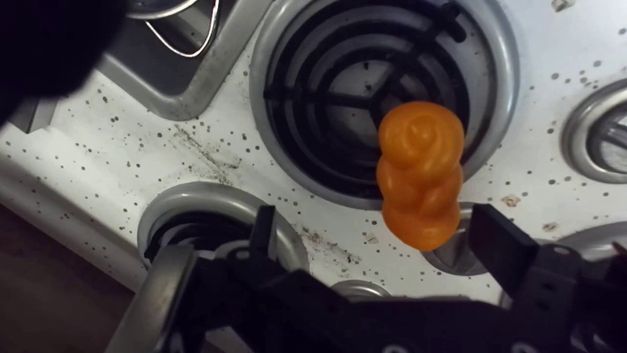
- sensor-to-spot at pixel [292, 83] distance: 19.2 centimetres
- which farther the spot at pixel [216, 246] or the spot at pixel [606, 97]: The spot at pixel [216, 246]
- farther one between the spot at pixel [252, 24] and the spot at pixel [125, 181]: The spot at pixel [125, 181]
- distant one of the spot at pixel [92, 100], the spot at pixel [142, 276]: The spot at pixel [142, 276]
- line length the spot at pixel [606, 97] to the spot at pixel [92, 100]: 28.8 centimetres
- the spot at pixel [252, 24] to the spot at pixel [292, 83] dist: 3.7 centimetres
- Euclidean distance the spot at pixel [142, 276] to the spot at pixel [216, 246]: 10.5 centimetres
